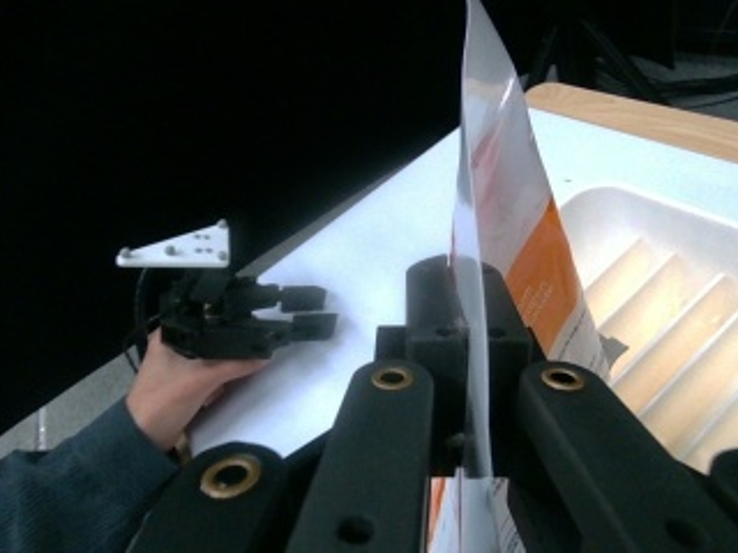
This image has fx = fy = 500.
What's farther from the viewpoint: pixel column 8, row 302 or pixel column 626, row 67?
Pixel column 626, row 67.

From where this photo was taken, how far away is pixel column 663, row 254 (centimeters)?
30.2 cm.

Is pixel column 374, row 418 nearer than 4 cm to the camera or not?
No.

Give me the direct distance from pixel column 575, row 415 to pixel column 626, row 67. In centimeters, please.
157.4 cm.

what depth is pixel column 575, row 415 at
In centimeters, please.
6.2 cm.

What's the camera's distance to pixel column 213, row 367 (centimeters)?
40.2 cm.

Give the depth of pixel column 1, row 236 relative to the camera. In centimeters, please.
67.0 cm.

